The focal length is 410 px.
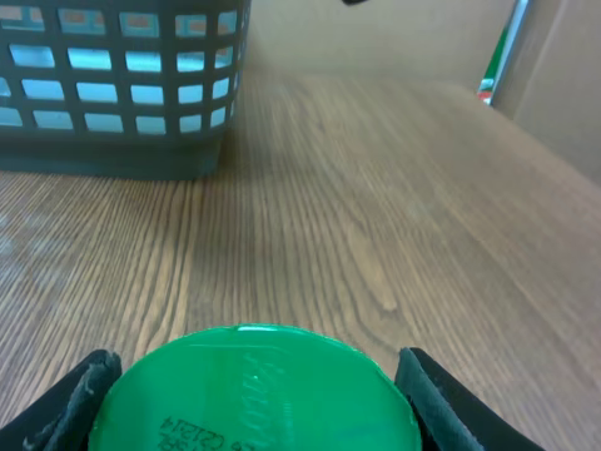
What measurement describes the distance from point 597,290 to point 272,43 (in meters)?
0.509

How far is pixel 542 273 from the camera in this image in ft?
0.950

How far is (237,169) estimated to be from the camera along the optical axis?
1.163 feet

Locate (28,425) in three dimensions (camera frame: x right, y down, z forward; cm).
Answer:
(-4.1, 3.0, 5.8)

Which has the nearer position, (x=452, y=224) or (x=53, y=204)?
(x=53, y=204)

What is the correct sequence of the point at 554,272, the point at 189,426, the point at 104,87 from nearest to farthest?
the point at 189,426 < the point at 104,87 < the point at 554,272

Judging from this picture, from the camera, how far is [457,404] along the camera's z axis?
0.232 ft

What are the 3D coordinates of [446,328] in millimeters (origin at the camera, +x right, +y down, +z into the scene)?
(82, 58, 236)

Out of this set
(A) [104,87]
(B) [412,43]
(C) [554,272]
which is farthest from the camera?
(B) [412,43]

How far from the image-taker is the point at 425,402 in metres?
0.081

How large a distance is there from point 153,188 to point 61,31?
0.123 metres

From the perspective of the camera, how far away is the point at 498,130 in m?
0.509

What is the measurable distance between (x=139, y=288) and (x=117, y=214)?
0.259ft

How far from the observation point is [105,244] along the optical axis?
0.255 metres

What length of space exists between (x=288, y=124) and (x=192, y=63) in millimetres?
194

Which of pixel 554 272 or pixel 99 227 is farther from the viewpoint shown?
pixel 554 272

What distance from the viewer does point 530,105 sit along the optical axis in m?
0.551

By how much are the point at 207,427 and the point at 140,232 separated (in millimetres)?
220

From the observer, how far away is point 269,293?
24.0cm

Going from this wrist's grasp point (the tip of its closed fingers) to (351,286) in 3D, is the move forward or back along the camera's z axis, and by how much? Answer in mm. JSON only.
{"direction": "forward", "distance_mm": 160}

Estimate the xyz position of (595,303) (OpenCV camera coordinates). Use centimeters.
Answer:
(18.7, 5.0, 27.1)

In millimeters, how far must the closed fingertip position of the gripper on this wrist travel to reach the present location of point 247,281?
153

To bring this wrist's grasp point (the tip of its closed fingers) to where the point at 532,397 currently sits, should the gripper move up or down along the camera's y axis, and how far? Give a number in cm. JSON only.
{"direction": "down", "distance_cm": 5.0}

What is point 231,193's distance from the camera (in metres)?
0.321

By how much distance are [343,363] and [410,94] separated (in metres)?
0.569

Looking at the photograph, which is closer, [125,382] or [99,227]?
[125,382]

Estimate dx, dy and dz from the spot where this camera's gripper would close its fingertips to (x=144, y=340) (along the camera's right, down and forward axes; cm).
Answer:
(-7.2, 2.4, 10.7)
